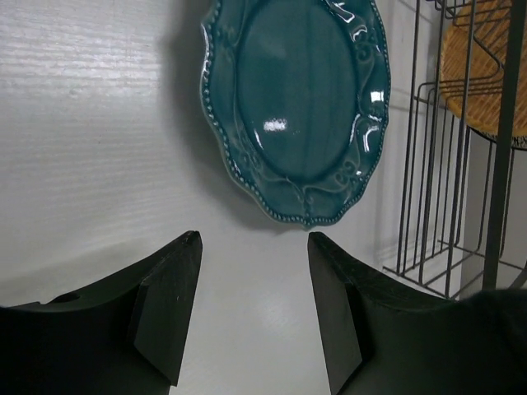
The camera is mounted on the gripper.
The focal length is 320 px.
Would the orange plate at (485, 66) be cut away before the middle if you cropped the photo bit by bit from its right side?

yes

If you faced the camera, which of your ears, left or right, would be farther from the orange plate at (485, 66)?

right

